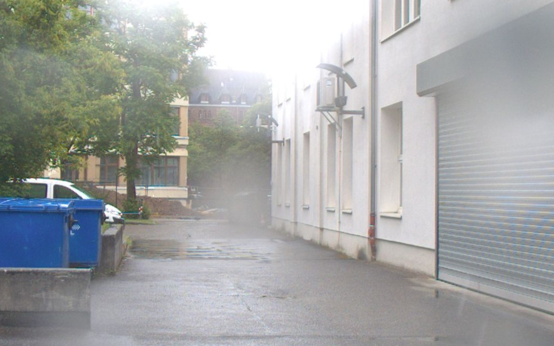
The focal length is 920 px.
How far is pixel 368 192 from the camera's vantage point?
21.5 m

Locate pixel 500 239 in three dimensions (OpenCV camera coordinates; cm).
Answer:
(333, 94, 1390)

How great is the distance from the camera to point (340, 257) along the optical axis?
22.7 meters

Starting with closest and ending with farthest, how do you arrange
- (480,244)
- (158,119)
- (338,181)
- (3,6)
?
(480,244) → (3,6) → (338,181) → (158,119)

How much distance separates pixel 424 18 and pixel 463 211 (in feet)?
13.4

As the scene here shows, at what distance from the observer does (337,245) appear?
24.9 metres

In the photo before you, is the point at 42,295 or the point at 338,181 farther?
the point at 338,181

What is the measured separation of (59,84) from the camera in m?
20.3

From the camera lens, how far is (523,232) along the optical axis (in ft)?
43.3

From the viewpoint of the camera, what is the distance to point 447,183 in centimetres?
1639

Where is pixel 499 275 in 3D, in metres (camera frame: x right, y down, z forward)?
(3.35, 1.48, 14.00)

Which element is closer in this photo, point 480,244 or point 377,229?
point 480,244

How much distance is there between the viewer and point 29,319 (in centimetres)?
899

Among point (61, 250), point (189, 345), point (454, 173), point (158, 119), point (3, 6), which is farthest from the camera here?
point (158, 119)

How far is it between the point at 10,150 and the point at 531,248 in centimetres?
1042

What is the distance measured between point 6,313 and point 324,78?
18.5 metres

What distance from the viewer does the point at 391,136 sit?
68.3ft

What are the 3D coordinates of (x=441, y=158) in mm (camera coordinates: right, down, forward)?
(2969, -247, 16779)

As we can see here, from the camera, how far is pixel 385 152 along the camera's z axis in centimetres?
2081

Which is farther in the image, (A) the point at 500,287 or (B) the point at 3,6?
(B) the point at 3,6

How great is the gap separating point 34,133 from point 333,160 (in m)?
9.54

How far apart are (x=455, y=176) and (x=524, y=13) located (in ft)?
12.5

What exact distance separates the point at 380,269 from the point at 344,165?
5.61 metres
